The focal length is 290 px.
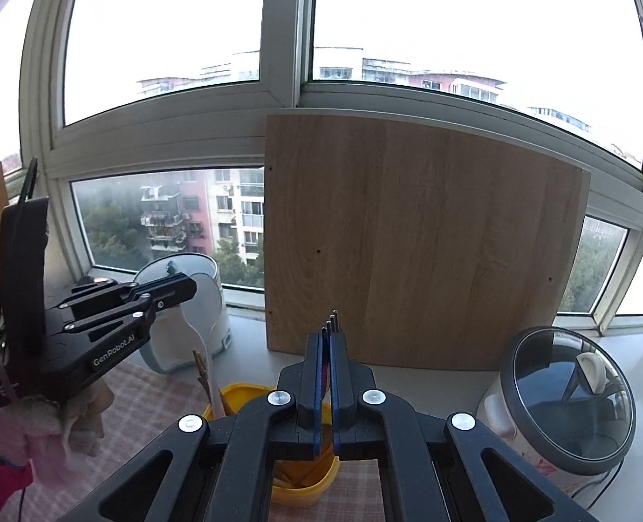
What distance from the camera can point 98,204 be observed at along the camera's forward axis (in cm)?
59.8

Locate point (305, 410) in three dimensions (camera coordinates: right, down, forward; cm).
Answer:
(-0.5, 4.2, 7.3)

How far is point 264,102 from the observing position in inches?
15.34

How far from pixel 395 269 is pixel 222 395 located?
299 millimetres

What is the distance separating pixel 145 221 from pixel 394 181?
577mm

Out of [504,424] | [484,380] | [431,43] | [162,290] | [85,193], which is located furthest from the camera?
[85,193]

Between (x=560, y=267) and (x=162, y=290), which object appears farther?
(x=560, y=267)

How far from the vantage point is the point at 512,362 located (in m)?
0.298

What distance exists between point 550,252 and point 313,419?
49.1 cm

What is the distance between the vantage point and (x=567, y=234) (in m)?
0.353

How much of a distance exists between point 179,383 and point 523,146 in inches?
26.86

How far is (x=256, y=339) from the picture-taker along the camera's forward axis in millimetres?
541

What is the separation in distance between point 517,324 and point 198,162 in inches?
25.61

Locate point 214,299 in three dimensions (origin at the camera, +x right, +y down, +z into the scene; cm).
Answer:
(-18.2, 6.4, 46.0)

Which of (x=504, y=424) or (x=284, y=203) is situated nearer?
(x=504, y=424)

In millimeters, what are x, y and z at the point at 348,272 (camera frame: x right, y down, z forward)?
(41, 18, 440)

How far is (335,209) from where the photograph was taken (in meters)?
0.411

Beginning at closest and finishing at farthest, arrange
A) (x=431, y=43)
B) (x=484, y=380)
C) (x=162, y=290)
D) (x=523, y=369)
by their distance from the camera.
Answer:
(x=162, y=290) → (x=523, y=369) → (x=431, y=43) → (x=484, y=380)

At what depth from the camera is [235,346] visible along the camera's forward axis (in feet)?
1.709

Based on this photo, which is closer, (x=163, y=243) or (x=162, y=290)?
(x=162, y=290)

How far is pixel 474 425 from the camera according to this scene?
6.1cm

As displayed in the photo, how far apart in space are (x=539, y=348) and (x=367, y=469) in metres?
0.307

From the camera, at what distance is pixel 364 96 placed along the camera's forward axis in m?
0.407
